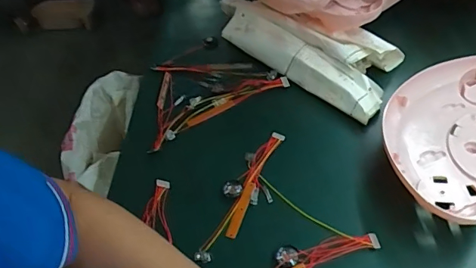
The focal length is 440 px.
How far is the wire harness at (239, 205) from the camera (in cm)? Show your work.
Edges: (285, 137), (194, 257)
Physical size ≈ 19.7 cm
Apparent size = √((285 − 194)² + (257 − 137)²) = 151 px
Distance = focal length × physical size / apparent size = 440 × 19.7 / 151 = 57.4 cm
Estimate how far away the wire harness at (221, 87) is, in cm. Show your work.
Edges: (147, 151), (289, 82)
Physical size ≈ 25.8 cm
Apparent size = √((289 − 147)² + (151 − 82)²) = 158 px
Distance = focal length × physical size / apparent size = 440 × 25.8 / 158 = 71.8 cm
